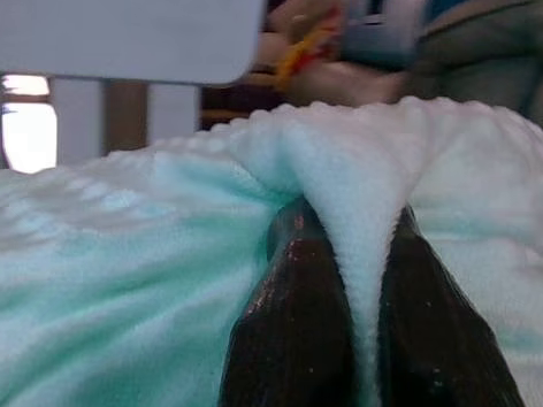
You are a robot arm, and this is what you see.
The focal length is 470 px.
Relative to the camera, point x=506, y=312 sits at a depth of nine centimetres.
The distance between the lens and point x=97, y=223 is eleven centimetres.
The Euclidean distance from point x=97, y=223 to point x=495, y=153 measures ten centimetres.
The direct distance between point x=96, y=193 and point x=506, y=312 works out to eleven centimetres.
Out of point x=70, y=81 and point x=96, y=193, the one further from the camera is point x=70, y=81.
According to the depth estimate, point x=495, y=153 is thirteen centimetres from the camera.
